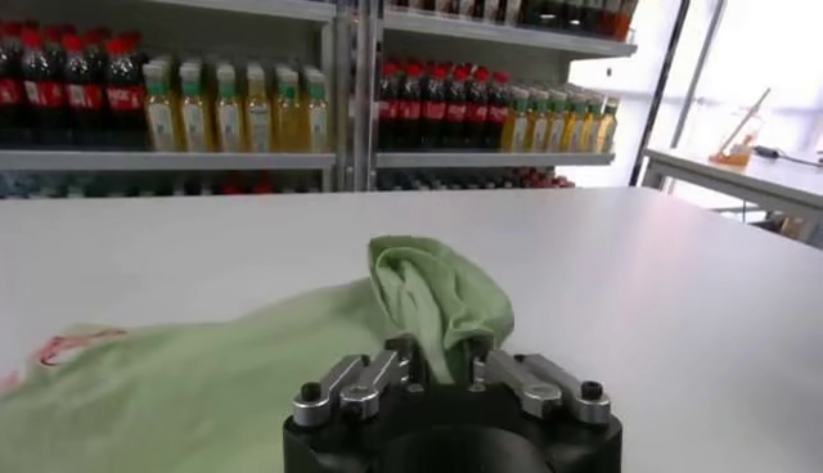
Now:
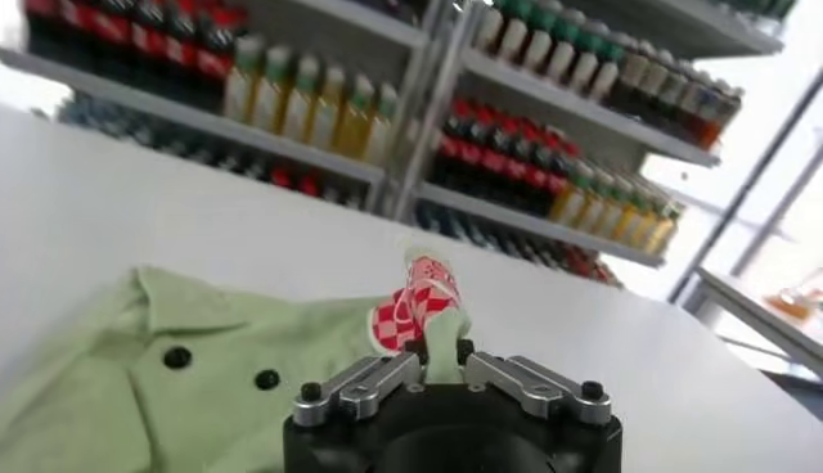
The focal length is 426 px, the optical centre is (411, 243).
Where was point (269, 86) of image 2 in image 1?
[192, 105]
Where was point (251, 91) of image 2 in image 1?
[176, 116]
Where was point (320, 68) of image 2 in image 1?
[237, 70]
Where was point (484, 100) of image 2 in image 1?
[406, 55]
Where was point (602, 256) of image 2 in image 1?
[558, 169]
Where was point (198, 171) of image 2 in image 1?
[168, 206]
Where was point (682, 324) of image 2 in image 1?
[653, 202]
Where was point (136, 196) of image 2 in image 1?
[122, 247]
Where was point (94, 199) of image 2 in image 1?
[83, 263]
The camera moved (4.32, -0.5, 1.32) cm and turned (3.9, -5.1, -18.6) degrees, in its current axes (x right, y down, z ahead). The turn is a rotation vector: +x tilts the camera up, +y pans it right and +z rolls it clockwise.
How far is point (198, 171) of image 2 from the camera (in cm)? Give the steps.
Match in image 1: (168, 206)
Lens distortion: small
Without the rotation = (168, 206) rotated by (-3.9, 5.1, 18.6) degrees = (236, 170)
Shift in x = 236 - 198 = 38 px
Pixels from centre = 236 - 411 = -175 px
Depth = (focal length * move right - pixels from centre * move ahead) / shift = (426 * 4.32 - (-175) * 1.32) / 38 = (1840.32 - (-231)) / 38 = 2071.32 / 38 = 54.5 cm
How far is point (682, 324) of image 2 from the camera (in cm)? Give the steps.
Match in image 1: (653, 202)
Lens distortion: small
Without the rotation = (653, 202) rotated by (-3.9, 5.1, 18.6) degrees = (702, 319)
Shift in x = 702 - 682 = 20 px
Pixels from centre = 702 - 411 = 291 px
Depth = (focal length * move right - pixels from centre * move ahead) / shift = (426 * 4.32 - 291 * 1.32) / 20 = (1840.32 - 384.12) / 20 = 1456.2 / 20 = 72.8 cm
